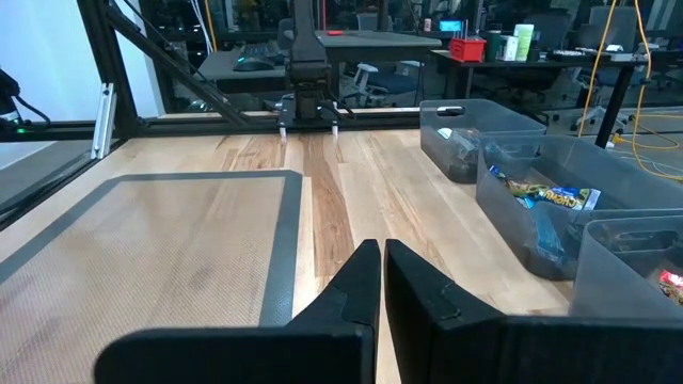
Taking depth into account, what's the distance between the surface at (460, 63) and the surface at (482, 196)? Roughly is fine.
My estimate is 210 centimetres.
By what amount is the surface at (460, 63) deeper than the surface at (11, 131)? Roughly is fine.
159 centimetres behind.
Work out which of the surface at (562, 32) and the surface at (482, 196) is closer to the camera.
Pretty sure it's the surface at (482, 196).
What's the depth of the surface at (143, 355) in this frame? Roughly is fine.
Somewhere near 4 centimetres.
Depth estimate for the surface at (477, 318), please. Roughly is fine.
Looks like 6 centimetres.
The surface at (477, 318) and the surface at (11, 131): distance? Roughly is fine.
About 95 centimetres apart.
How far is the surface at (442, 138) from where the picture was taken? Roughly is fine.
56 centimetres from the camera.
